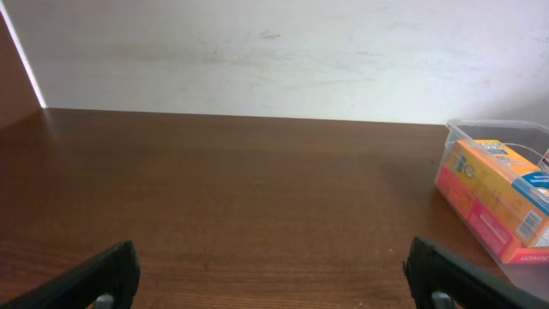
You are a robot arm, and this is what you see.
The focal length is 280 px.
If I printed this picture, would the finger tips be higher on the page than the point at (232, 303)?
Yes.
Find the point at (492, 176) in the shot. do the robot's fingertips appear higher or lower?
The robot's fingertips are lower in the shot.
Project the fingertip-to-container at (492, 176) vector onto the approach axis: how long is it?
It's 0.196 m.
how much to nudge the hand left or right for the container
I'd say 0.244 m to the right.
